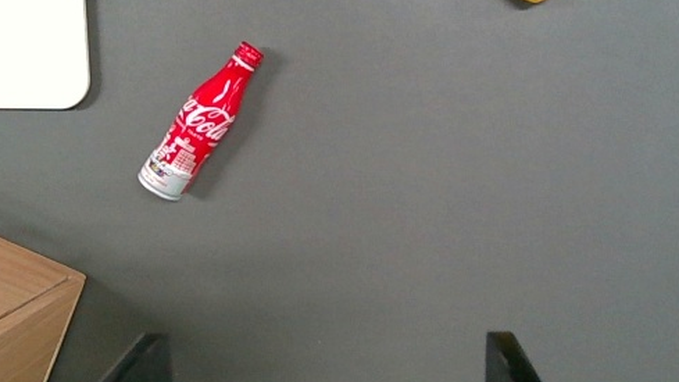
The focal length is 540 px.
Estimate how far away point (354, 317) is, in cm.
63.4
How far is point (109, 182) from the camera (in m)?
0.619
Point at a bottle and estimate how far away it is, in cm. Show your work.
Pixel: (206, 115)
Opposite edges: (154, 193), (253, 45)
Apparent size = √((253 − 154)² + (193 − 45)²) = 178 px
True size ≈ 18.9 cm
Distance = focal length × true size ÷ apparent size = 540 × 18.9 ÷ 178 = 57.3 cm
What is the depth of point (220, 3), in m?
0.588
